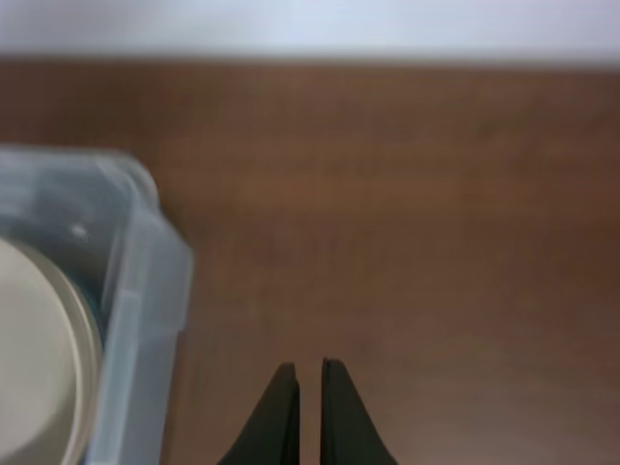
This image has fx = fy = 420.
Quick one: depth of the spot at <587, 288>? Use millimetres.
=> That's 331 millimeters.
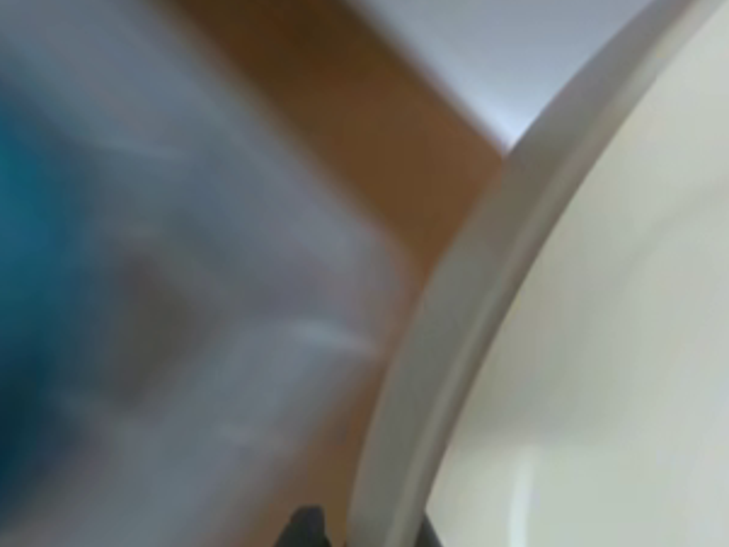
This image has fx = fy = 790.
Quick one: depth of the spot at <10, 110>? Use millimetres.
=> That's 346 millimeters.
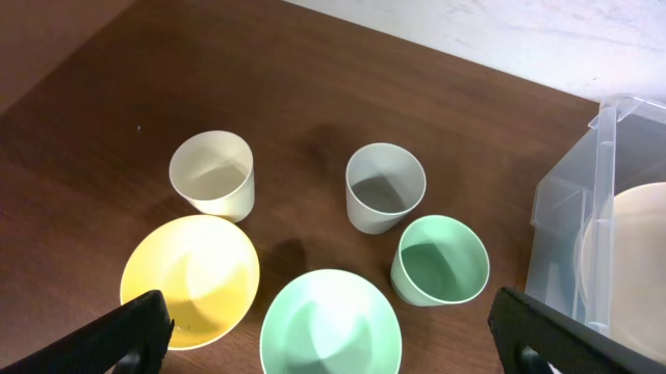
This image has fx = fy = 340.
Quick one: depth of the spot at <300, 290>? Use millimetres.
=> That's 321 millimeters.
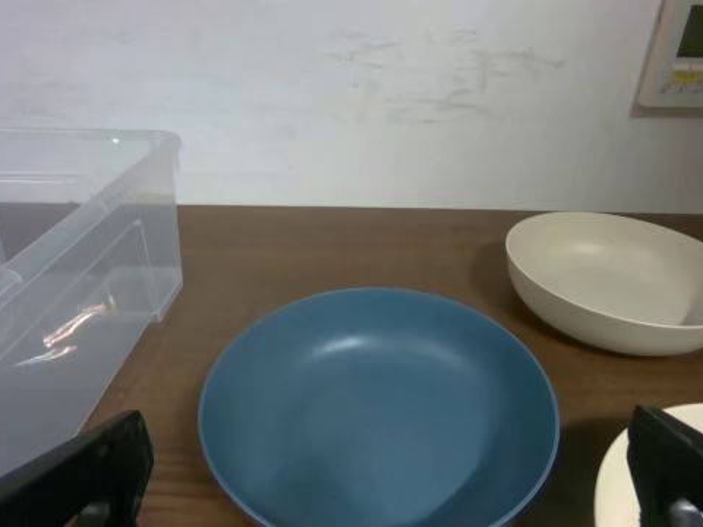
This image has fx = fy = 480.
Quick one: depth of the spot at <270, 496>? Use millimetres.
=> That's 261 millimeters.
